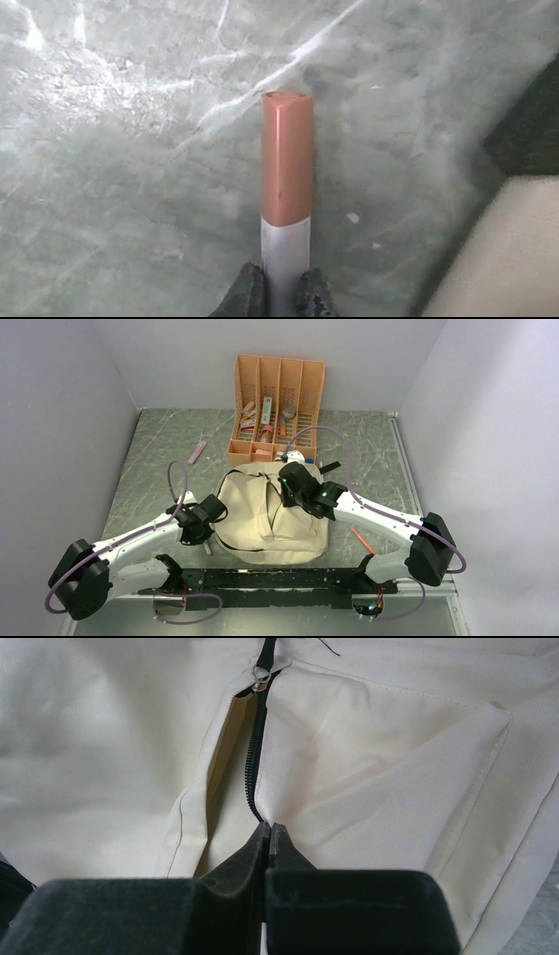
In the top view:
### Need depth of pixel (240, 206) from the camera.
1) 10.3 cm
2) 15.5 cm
2) 15.5 cm

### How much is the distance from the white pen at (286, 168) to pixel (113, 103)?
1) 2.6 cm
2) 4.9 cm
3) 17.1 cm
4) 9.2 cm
2) 4.9 cm

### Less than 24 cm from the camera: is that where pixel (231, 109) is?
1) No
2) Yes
2) Yes

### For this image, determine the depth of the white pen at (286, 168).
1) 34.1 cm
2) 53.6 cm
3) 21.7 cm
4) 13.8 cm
4) 13.8 cm

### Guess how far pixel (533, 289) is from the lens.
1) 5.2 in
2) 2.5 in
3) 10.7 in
1) 5.2 in

